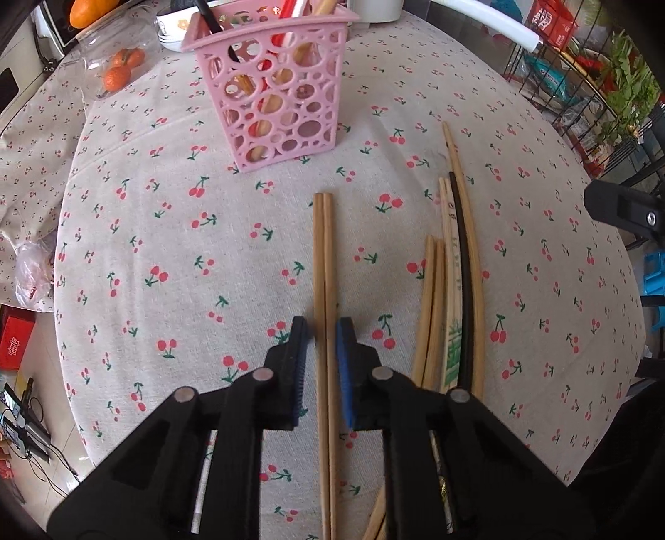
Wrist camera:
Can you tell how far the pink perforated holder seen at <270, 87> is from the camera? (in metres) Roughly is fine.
It's 0.10 m away.
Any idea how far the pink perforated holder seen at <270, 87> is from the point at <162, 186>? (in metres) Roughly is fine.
They're about 0.11 m apart.
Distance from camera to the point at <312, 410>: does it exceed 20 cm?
No.
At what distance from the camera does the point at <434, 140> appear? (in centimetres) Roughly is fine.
Around 17 cm.
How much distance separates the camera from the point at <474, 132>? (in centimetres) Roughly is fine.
Close to 18 cm.
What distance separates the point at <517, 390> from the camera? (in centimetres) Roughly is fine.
I'd say 11 cm.
